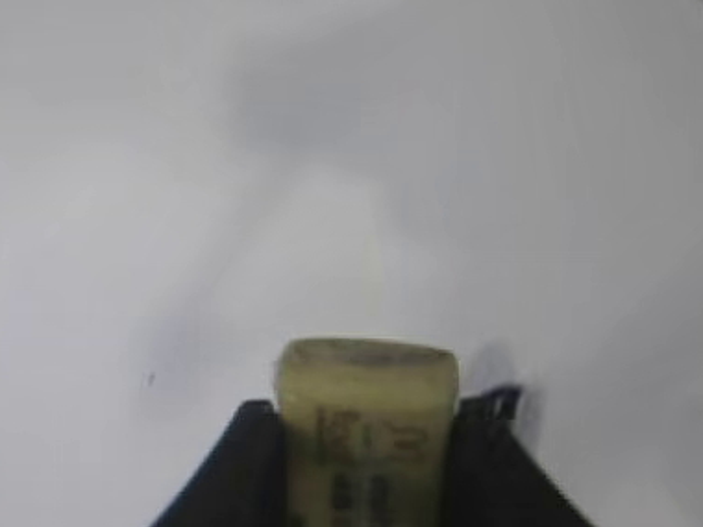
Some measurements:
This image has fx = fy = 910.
- point column 215, row 328 z-depth: 23.1 cm
- point column 670, row 165 z-depth: 22.1 cm
- point column 330, row 424 z-depth: 10.9 cm
- point column 272, row 147 z-depth: 22.9 cm
- point column 195, row 37 z-depth: 22.9 cm
- point column 328, row 500 z-depth: 11.1 cm
